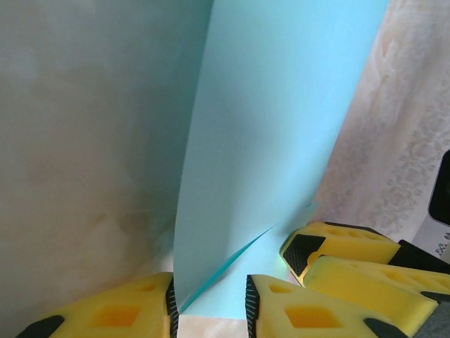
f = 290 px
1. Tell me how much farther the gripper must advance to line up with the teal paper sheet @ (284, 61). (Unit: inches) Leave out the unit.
1.1
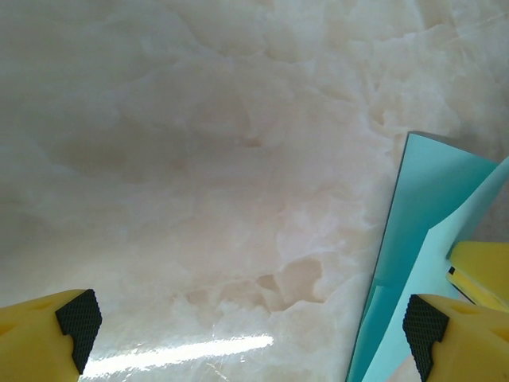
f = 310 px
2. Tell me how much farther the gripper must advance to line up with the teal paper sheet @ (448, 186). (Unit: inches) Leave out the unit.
5.1
